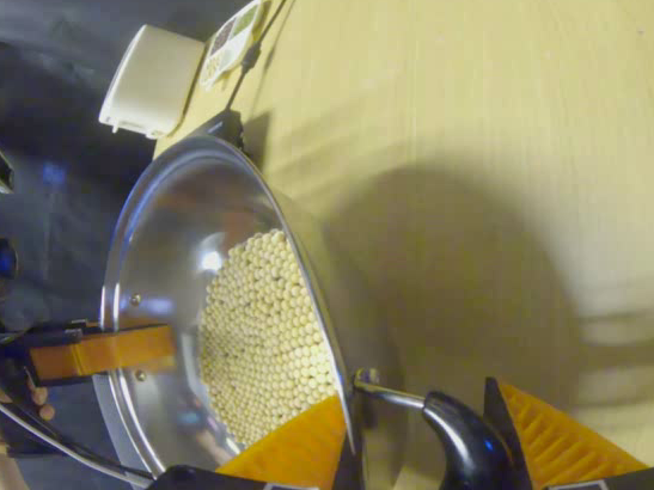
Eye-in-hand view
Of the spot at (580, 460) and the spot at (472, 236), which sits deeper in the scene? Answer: The spot at (472, 236).
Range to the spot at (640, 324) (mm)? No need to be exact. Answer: Roughly 145 millimetres.
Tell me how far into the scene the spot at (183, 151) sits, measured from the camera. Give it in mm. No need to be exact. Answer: Roughly 228 millimetres.
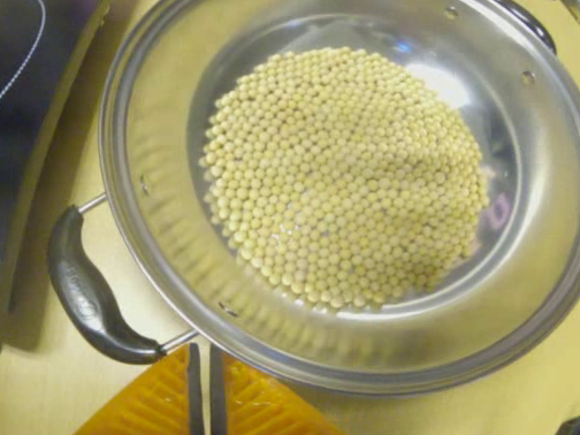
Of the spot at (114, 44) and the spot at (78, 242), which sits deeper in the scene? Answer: The spot at (114, 44).
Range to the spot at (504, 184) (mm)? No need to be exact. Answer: Roughly 220 millimetres.
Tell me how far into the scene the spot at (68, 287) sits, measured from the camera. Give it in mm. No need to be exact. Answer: Roughly 179 millimetres.
